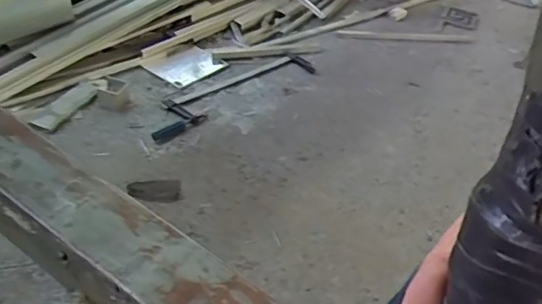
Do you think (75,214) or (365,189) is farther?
(365,189)

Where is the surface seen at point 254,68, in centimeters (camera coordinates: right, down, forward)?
(-5.0, -25.3, 165.1)

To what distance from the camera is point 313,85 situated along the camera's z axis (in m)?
1.63

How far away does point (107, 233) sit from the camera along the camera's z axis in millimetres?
497

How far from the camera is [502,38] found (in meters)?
2.04

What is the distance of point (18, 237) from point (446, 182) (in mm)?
1053

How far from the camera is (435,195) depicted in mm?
1284

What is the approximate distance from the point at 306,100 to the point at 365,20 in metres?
0.64

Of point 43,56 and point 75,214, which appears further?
point 43,56

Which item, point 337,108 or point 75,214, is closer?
point 75,214

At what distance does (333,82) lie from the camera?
1.67 metres

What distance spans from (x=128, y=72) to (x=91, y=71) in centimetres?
9.8

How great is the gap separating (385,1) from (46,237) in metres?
1.93

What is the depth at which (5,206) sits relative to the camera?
0.52 meters

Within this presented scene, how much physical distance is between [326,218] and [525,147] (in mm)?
1055

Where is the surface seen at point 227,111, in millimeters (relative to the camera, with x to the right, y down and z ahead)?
(-117, -107, 1460)

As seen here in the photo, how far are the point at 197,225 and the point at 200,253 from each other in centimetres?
64.9

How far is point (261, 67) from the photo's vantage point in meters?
1.65

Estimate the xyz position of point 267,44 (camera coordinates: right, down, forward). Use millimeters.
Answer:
(-11, -348, 1772)

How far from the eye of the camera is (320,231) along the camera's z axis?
115.0 centimetres

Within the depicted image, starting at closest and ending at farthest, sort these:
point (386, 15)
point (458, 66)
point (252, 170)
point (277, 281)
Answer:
point (277, 281), point (252, 170), point (458, 66), point (386, 15)

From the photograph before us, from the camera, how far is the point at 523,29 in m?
2.15

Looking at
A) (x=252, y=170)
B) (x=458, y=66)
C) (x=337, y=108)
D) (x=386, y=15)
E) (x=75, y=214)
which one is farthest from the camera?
(x=386, y=15)
